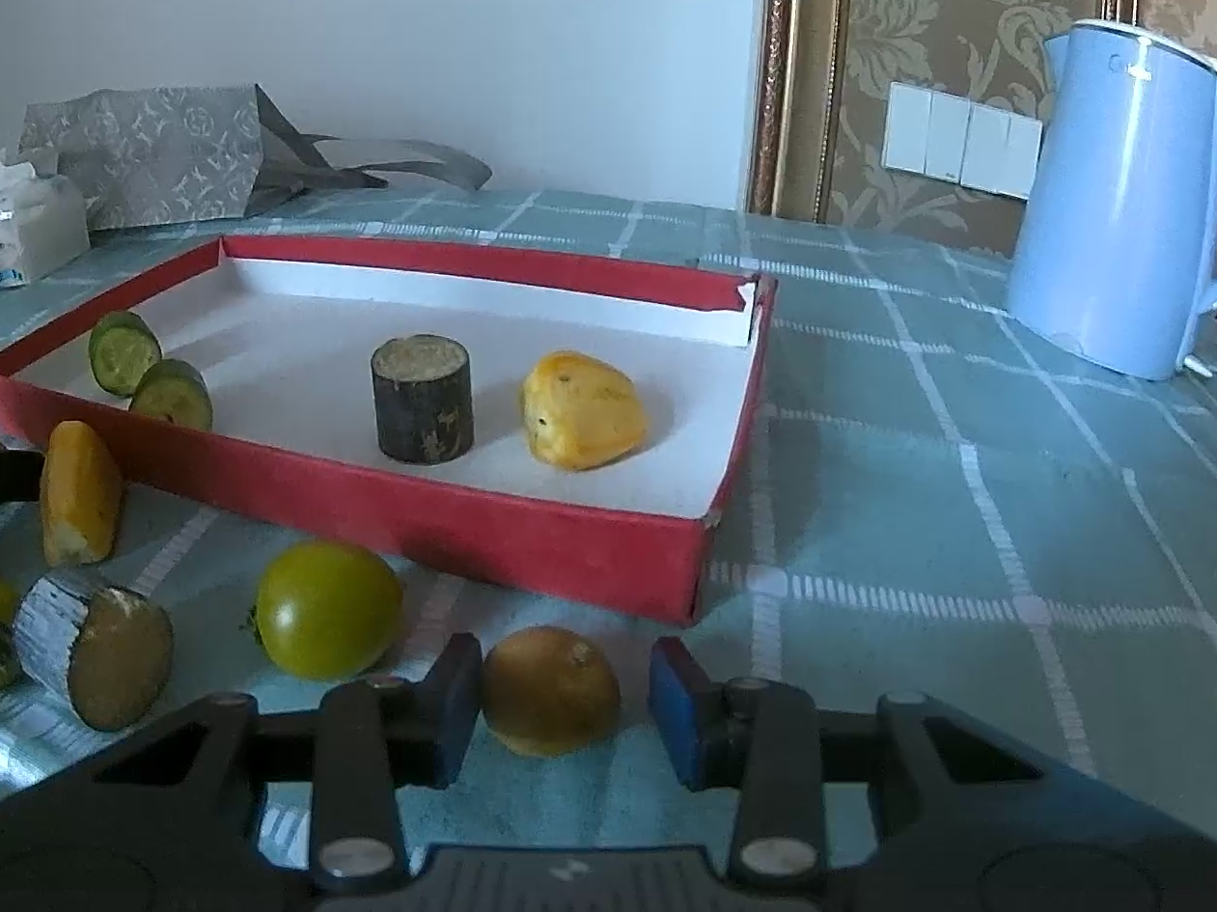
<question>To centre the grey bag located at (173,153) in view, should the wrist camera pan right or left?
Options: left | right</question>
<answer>left</answer>
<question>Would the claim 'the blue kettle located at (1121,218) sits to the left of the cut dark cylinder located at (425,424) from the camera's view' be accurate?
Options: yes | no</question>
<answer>no</answer>
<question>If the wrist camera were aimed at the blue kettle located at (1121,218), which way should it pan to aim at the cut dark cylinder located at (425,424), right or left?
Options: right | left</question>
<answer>left</answer>
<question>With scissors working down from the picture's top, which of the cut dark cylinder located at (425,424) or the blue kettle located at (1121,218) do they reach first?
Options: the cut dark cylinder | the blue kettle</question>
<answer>the blue kettle</answer>
